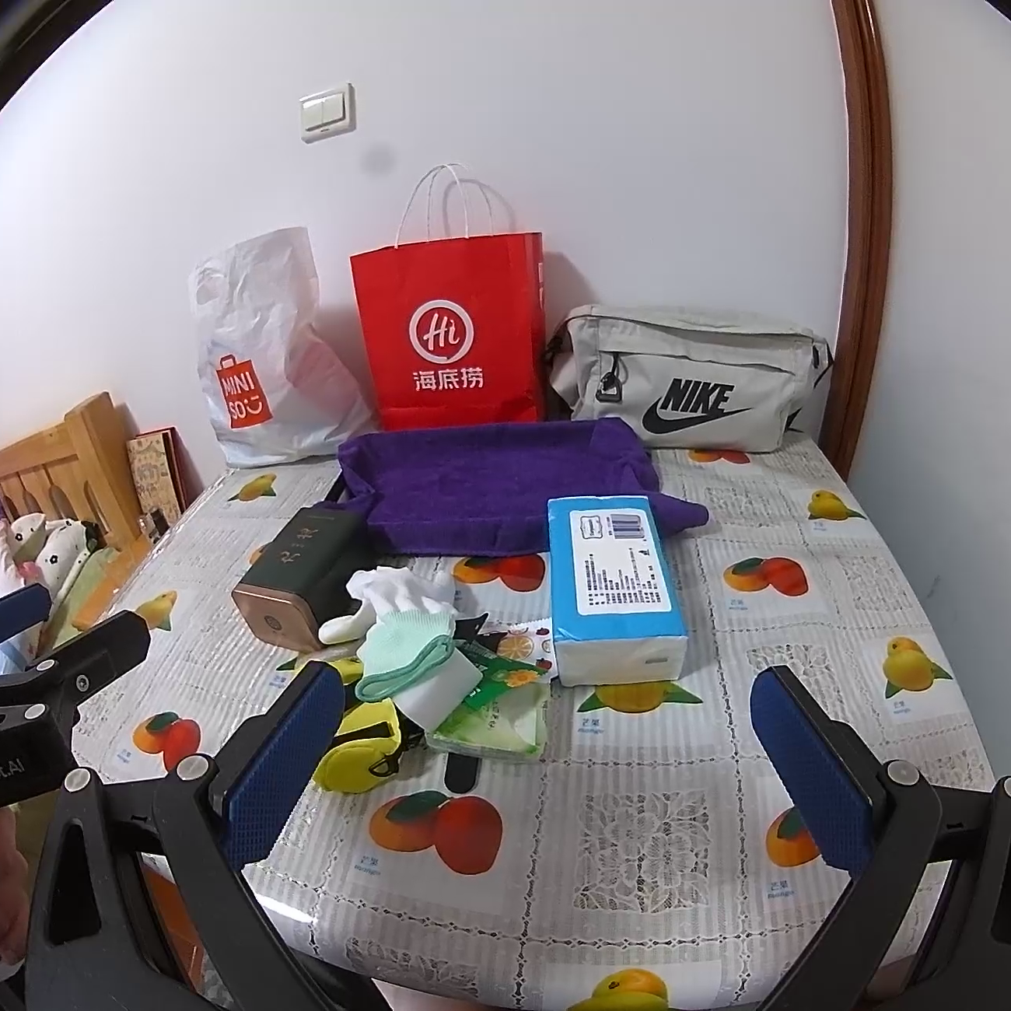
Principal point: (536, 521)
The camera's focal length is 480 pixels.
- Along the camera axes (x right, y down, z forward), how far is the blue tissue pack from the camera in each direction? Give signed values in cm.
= (4.5, 6.6, 30.4)
